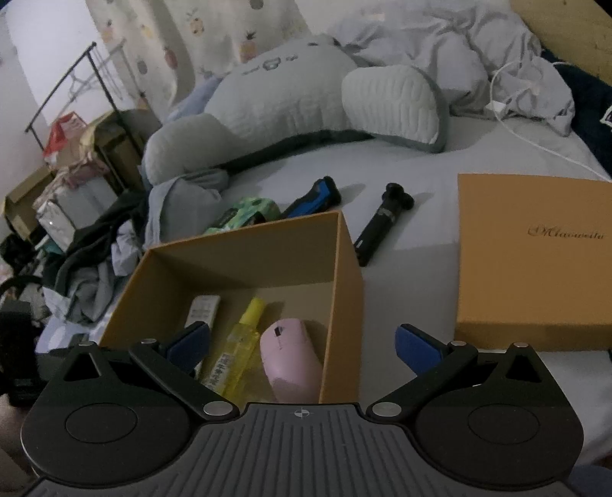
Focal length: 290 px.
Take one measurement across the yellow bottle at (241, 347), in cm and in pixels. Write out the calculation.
Real size ≈ 3.3 cm
Endpoints: (226, 340), (252, 353)
Apparent size = √((252 − 226)² + (353 − 340)²) = 29 px
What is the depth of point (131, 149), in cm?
131.6
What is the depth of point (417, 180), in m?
0.46
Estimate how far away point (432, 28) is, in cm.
59.7
